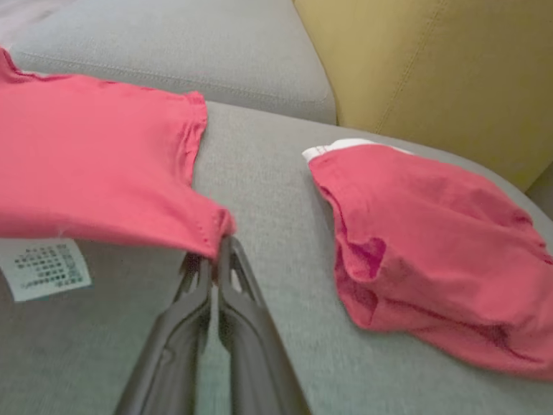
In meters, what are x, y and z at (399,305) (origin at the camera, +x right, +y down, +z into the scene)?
(0.064, 0.052, 0.200)

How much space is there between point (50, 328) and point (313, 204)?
0.191 metres

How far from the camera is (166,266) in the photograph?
19.1cm

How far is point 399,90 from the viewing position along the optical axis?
529 millimetres

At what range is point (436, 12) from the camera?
471 millimetres

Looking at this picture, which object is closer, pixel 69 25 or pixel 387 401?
pixel 387 401

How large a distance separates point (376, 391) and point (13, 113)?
286mm

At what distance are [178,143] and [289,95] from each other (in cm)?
33.6

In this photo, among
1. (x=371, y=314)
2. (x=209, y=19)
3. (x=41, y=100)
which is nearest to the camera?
(x=371, y=314)

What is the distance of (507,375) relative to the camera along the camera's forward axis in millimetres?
213

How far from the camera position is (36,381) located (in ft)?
0.432

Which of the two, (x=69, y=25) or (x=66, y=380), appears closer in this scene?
(x=66, y=380)

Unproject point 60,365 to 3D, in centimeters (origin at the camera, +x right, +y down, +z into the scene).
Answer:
(-9.4, 7.0, 13.9)

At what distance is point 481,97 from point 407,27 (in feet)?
0.437

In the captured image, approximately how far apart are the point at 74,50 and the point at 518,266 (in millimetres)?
587

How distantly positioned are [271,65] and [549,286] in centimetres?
48.8

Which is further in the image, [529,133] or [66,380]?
[529,133]

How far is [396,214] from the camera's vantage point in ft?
0.725

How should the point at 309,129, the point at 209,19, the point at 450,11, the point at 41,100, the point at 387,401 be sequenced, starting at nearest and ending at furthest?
the point at 387,401 → the point at 41,100 → the point at 309,129 → the point at 450,11 → the point at 209,19

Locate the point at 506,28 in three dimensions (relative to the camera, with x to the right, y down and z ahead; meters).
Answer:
(0.266, -0.209, 0.465)

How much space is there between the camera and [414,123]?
0.544 m

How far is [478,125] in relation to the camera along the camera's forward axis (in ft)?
1.782

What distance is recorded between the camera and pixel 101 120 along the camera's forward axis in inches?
9.82
